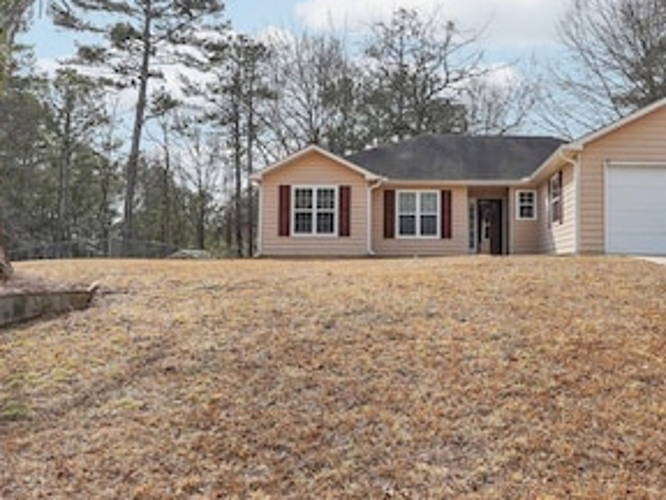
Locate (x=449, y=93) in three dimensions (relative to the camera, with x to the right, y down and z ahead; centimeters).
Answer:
(450, -597, 2734)

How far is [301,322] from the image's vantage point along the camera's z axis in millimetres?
6092

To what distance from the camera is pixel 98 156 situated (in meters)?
31.2

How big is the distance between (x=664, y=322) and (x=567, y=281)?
195 cm

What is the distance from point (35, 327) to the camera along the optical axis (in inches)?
259

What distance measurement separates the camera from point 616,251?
13.3m

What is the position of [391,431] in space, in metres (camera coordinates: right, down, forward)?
(0.34, 0.98, 4.06)

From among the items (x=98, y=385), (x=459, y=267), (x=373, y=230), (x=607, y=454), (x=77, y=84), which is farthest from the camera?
(x=77, y=84)

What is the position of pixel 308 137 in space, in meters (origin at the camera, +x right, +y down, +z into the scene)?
(-0.79, -4.23, 27.78)

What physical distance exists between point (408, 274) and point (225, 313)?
2.89m

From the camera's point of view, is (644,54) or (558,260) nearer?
(558,260)

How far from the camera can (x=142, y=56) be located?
2575cm

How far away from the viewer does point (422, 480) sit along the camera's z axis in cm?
356

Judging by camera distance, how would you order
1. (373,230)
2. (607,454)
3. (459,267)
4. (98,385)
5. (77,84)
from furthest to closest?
(77,84) → (373,230) → (459,267) → (98,385) → (607,454)

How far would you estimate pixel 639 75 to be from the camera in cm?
2119

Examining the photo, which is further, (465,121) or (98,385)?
(465,121)

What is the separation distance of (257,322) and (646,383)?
311cm

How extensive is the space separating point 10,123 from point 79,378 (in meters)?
26.3

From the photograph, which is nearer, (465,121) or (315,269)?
(315,269)

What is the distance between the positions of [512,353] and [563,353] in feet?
1.16

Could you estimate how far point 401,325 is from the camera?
5.88 meters

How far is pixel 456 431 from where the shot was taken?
399cm

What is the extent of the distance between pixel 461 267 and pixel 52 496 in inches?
251
